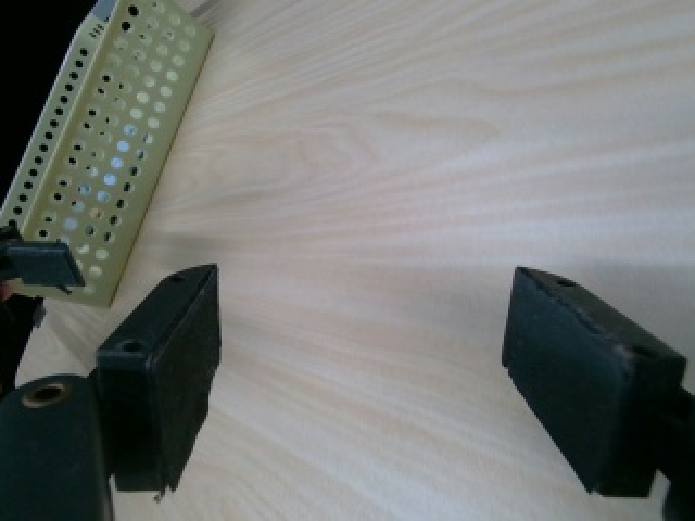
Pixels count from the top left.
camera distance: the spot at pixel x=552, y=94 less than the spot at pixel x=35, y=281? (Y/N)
Y
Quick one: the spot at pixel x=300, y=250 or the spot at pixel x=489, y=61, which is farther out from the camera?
the spot at pixel x=300, y=250
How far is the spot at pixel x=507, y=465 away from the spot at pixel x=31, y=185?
approx. 55.9 cm
